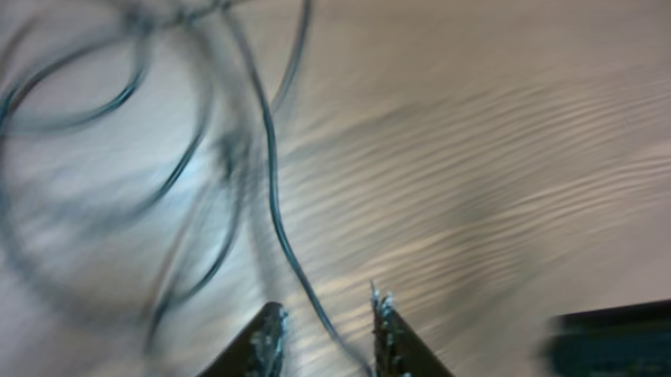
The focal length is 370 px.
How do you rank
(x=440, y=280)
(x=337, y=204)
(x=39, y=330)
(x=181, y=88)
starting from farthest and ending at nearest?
(x=440, y=280) → (x=337, y=204) → (x=181, y=88) → (x=39, y=330)

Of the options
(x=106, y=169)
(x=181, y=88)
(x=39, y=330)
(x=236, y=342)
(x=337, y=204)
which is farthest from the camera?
(x=337, y=204)

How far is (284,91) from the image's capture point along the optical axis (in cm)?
28.7

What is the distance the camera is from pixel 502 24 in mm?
423

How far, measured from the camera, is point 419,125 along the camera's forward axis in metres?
0.340

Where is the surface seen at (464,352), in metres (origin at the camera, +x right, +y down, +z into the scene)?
(0.113, 0.144, 0.317)

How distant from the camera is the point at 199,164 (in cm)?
25.0

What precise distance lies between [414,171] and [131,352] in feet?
0.823

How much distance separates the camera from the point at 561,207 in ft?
1.340

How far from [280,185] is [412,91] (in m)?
0.160

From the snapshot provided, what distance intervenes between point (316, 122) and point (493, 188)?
0.196 m

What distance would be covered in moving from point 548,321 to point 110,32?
45.5 centimetres

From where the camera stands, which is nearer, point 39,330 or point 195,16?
point 39,330

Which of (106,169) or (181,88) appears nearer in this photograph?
(106,169)

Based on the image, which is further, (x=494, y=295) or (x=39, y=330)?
(x=494, y=295)

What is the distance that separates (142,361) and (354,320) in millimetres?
144

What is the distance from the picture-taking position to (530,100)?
1.379ft

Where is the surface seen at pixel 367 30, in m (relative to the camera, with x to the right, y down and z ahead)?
(0.029, -0.144, 0.335)

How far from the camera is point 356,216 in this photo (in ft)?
0.966

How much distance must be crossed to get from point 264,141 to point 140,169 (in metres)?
0.085

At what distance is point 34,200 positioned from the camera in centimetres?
20.6

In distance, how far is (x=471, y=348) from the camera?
1.052ft

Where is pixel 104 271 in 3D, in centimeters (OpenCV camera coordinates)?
(-13.8, 5.0, 21.5)
